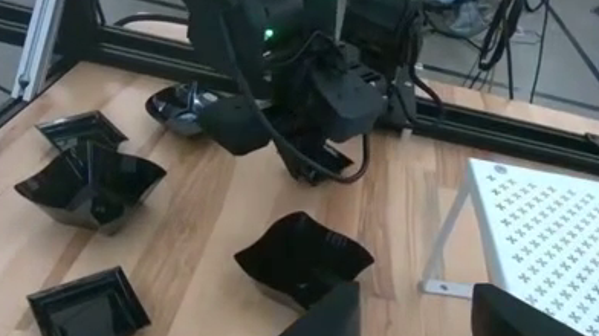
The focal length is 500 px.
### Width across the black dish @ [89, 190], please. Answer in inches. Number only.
3.1

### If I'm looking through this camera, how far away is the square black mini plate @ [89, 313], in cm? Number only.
35.3

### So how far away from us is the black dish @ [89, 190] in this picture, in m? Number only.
0.432

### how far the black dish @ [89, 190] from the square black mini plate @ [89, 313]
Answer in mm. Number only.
130

